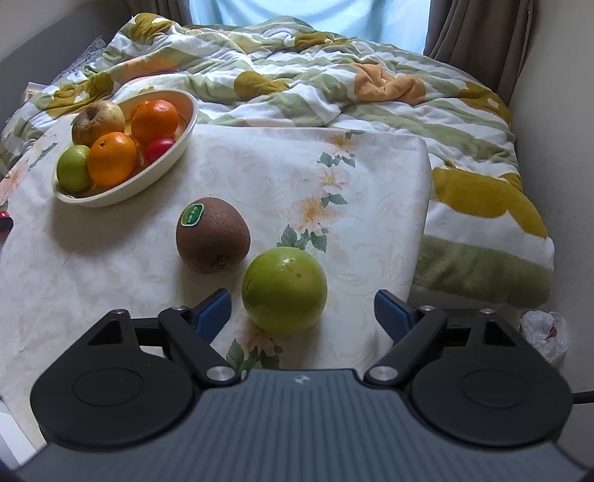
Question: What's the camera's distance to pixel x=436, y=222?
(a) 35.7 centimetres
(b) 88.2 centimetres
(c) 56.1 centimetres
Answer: a

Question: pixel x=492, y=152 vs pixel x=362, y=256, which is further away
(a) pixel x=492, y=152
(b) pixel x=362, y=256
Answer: a

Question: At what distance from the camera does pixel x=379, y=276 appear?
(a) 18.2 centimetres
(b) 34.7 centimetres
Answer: a

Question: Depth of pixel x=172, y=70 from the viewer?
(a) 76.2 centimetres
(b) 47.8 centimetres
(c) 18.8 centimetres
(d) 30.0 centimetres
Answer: a

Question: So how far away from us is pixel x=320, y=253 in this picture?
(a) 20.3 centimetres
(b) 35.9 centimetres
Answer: a

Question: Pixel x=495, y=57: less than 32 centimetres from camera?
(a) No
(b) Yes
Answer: a

